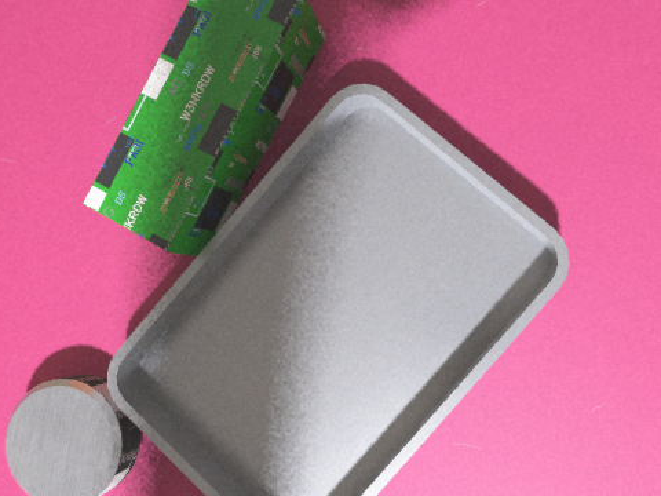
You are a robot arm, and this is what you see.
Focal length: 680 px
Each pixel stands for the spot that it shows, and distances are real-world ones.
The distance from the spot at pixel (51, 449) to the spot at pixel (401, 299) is 25.2 cm.
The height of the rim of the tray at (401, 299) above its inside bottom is 3.1 cm.
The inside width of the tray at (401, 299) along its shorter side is 17.1 cm.
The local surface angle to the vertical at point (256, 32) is 90°.
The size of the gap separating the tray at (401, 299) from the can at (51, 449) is 0.7 cm.
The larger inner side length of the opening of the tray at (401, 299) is 25.4 cm.
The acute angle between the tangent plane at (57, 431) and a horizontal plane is 0°.
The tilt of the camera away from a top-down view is 12°.
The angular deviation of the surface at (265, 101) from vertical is 0°.
